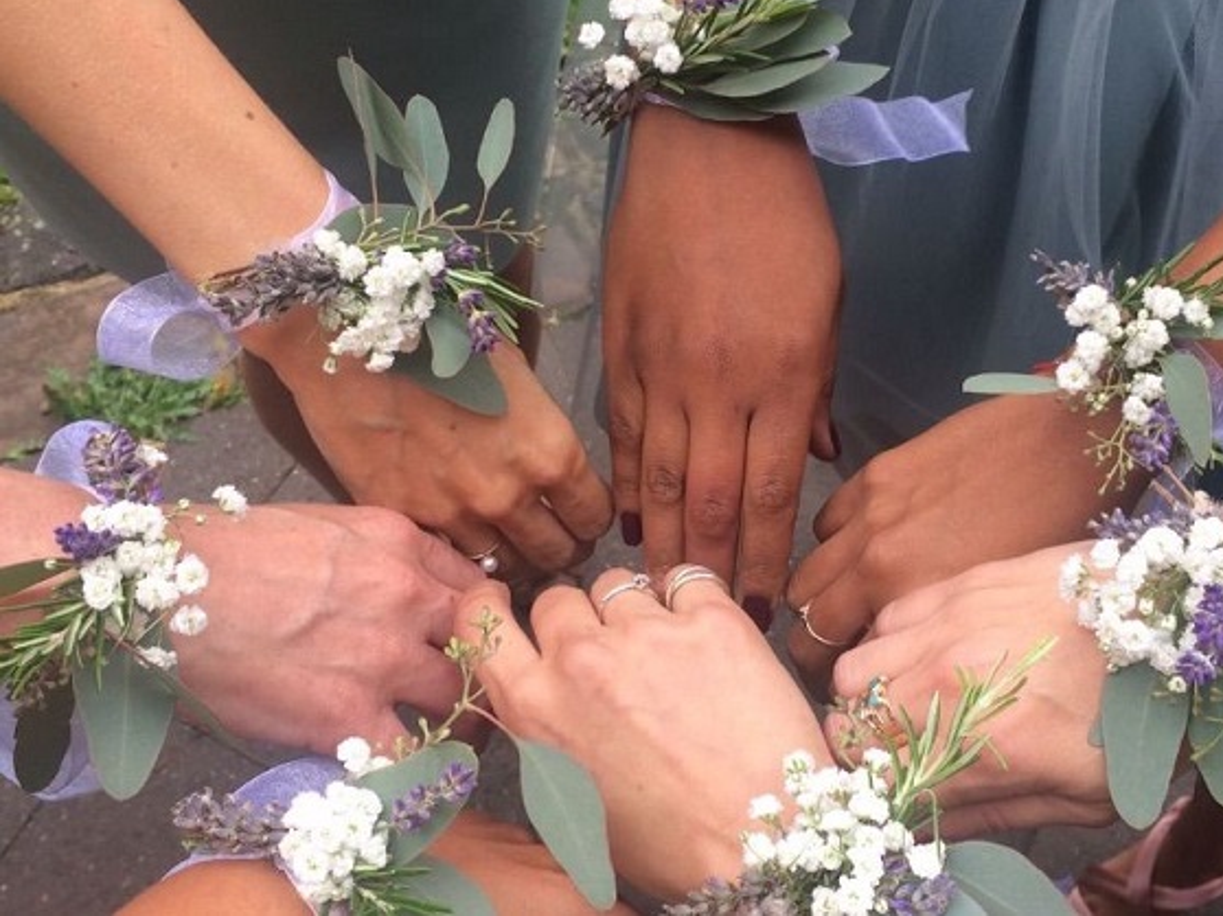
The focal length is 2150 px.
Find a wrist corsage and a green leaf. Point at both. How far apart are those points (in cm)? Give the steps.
Wrist corsage: pixel (402, 259), depth ≈ 68.1 cm
Green leaf: pixel (568, 818), depth ≈ 63.2 cm
Difference in the image plane ≈ 17.7 cm
Depth difference = 68.1 - 63.2 = 4.9 cm
Distance = sqrt(difference in the image plane^2 + depth difference^2) = sqrt(17.7^2 + 4.9^2) = 18.4 cm
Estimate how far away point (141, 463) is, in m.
0.659
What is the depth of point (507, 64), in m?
0.854
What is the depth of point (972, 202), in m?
0.848
